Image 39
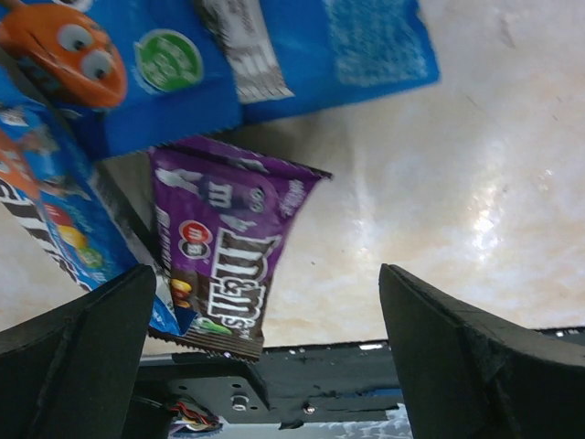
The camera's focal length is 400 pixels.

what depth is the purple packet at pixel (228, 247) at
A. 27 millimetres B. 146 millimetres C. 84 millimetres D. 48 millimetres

B

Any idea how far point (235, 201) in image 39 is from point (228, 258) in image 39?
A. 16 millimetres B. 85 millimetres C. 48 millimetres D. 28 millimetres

D

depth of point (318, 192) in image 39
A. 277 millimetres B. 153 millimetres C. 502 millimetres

B

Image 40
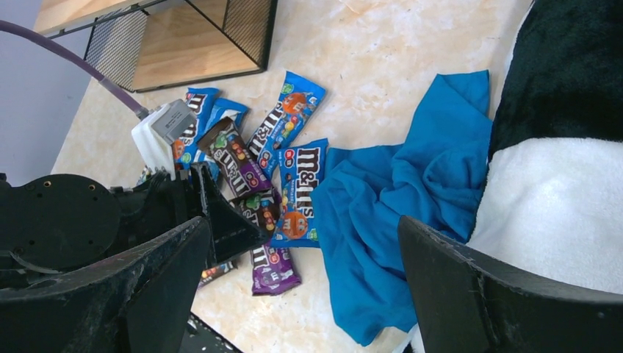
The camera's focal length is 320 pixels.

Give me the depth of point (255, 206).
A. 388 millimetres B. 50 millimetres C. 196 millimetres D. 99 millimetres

A

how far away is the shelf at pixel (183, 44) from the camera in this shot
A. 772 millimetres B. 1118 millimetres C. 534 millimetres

C

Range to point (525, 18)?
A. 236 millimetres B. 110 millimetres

A

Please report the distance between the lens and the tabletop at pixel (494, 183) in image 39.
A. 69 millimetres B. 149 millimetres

B

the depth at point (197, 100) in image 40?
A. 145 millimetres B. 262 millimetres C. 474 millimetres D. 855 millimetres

C

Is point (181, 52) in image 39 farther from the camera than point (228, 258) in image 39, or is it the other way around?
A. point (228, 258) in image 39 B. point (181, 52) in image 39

A

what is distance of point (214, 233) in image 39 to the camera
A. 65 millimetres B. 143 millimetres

B

